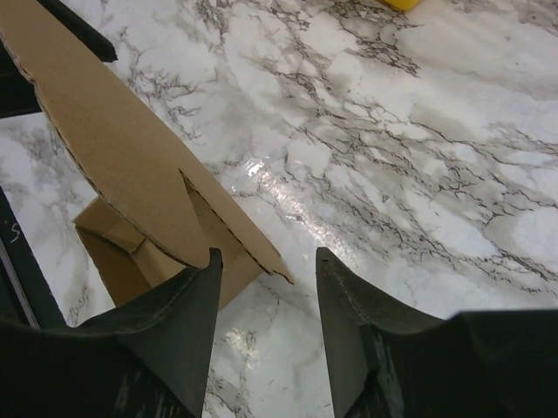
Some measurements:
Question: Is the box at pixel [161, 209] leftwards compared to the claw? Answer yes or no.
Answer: Yes

